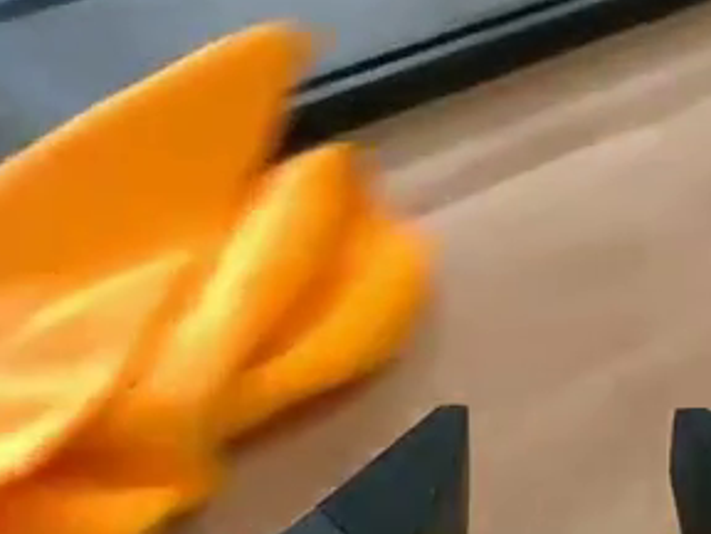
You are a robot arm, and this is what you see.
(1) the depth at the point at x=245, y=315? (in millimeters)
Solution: ~259 millimetres
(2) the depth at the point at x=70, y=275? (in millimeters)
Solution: ~291 millimetres
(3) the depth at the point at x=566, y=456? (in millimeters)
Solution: ~249 millimetres
